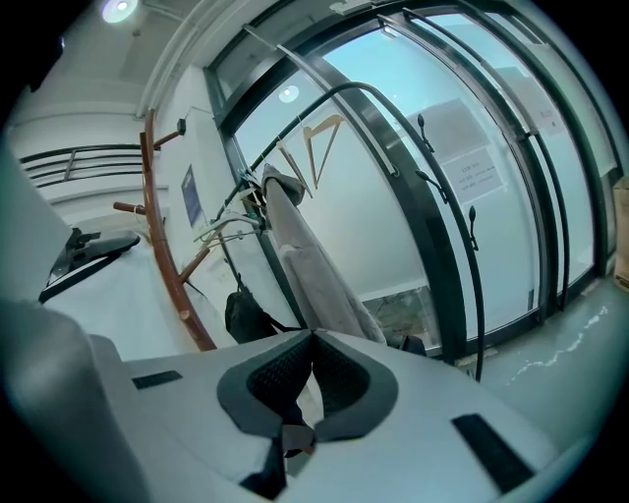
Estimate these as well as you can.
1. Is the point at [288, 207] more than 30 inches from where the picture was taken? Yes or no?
No.
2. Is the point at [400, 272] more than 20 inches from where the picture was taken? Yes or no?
Yes.
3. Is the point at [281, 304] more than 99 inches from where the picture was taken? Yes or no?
No.
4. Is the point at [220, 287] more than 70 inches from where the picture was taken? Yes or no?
No.
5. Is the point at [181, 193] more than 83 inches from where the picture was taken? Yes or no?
No.
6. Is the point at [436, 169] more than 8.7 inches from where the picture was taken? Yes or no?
Yes.
